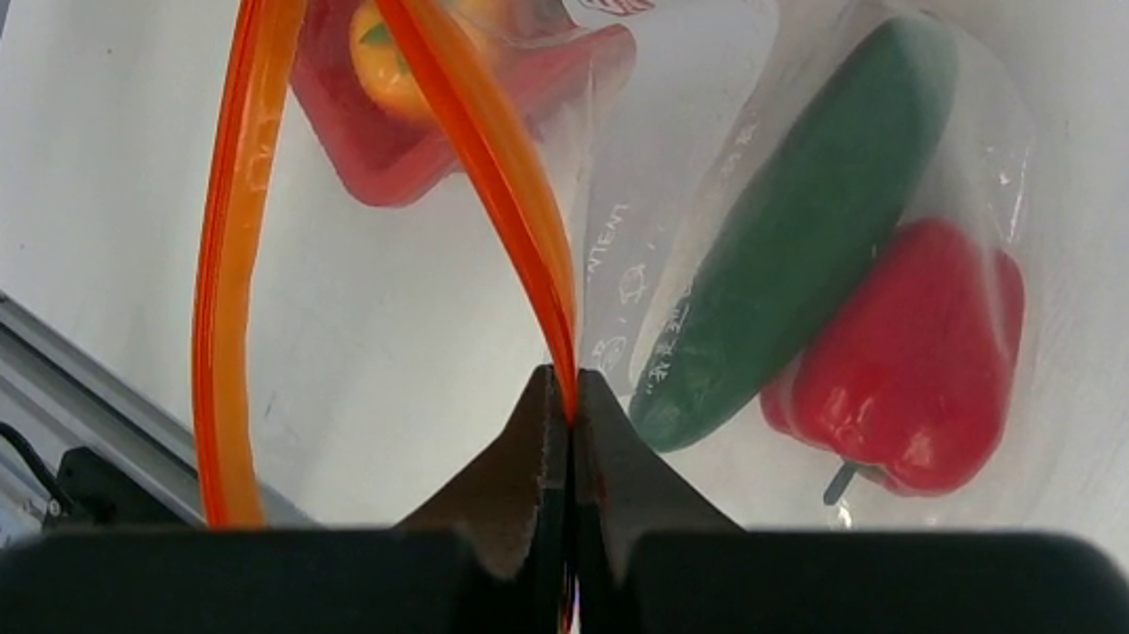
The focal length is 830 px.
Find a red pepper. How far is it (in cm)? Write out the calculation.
Pixel: (908, 357)
Endpoints: (846, 303), (1001, 436)
Size in the image = √((1001 - 846)² + (436 - 303)²) = 204 px
Physical size ≈ 6.6 cm
Distance = focal length × physical size / size in the image = 830 × 6.6 / 204 = 26.9 cm
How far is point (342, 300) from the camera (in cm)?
42.1
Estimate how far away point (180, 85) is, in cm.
45.4
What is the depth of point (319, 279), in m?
0.425
